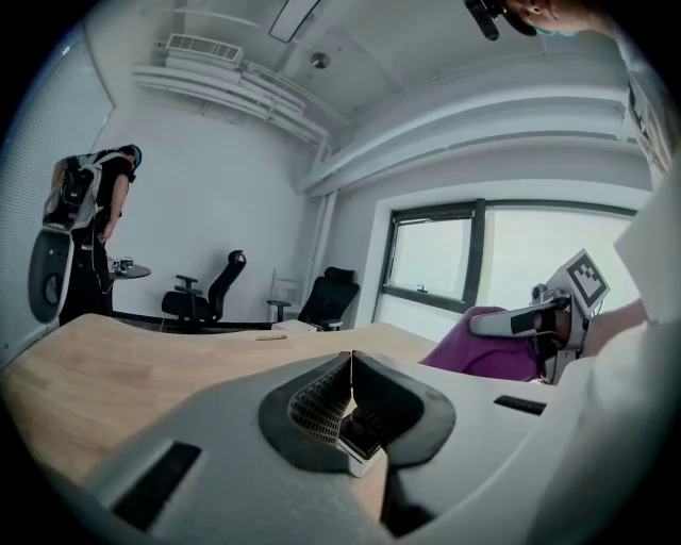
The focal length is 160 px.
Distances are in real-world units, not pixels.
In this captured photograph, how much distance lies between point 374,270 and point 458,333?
1458 millimetres

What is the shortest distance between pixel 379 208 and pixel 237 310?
2.019m

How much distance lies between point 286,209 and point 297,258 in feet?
2.233

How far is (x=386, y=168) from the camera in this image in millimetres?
1329

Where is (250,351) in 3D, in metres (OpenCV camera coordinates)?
(-0.269, 0.223, 0.388)

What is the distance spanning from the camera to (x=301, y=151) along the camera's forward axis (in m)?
1.986

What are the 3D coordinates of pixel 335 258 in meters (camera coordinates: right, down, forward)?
(-0.129, -0.177, 1.950)

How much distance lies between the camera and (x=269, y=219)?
1.876 metres

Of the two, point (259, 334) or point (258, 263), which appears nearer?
point (259, 334)

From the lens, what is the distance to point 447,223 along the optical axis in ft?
4.237

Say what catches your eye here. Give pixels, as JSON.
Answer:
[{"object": "backpack", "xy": [76, 187]}]

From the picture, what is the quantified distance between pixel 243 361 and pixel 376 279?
4.729 ft

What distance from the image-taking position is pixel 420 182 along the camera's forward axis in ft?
3.907

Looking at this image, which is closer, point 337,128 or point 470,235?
point 470,235

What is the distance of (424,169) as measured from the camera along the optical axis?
117.1 centimetres

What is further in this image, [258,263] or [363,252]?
[258,263]

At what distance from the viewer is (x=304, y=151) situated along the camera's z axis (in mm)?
2017

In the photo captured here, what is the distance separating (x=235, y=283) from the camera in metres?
1.696
